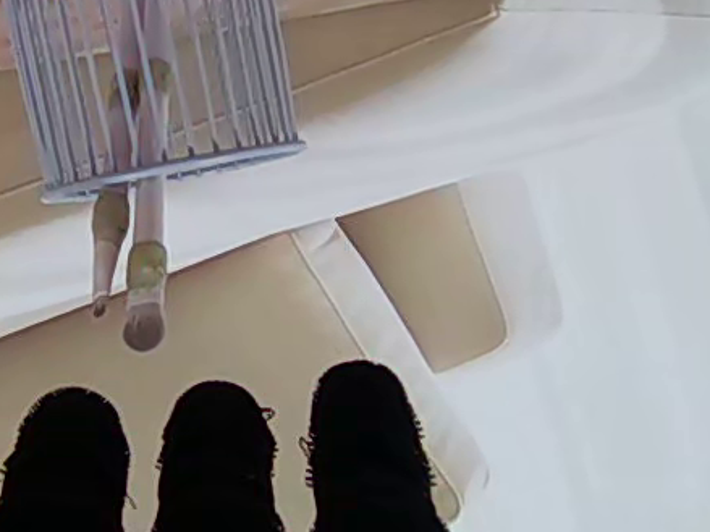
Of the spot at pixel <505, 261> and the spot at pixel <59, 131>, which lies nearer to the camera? spot at pixel <59, 131>
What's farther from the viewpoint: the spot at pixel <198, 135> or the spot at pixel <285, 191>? spot at pixel <285, 191>
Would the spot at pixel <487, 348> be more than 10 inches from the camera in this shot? yes
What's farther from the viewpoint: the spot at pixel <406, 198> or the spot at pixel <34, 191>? spot at pixel <406, 198>
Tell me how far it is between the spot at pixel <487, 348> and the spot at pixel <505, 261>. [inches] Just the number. 2.5
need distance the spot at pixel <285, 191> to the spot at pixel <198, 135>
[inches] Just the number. 13.4
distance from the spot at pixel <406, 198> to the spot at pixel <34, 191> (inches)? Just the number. 9.9
